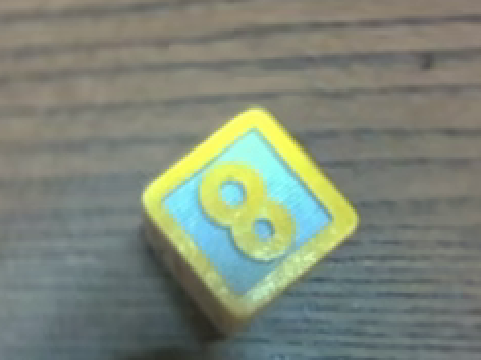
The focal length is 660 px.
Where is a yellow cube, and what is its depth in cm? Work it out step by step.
Pixel: (247, 214)
Edges: (189, 153), (295, 279)
Apparent size = sqrt((295 - 189)^2 + (279 - 153)^2) = 165 px
True size ≈ 3.0 cm
Distance = focal length * true size / apparent size = 660 * 3.0 / 165 = 12.0 cm
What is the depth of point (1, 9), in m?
0.160
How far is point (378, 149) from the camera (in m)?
0.152
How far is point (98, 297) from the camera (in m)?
0.147
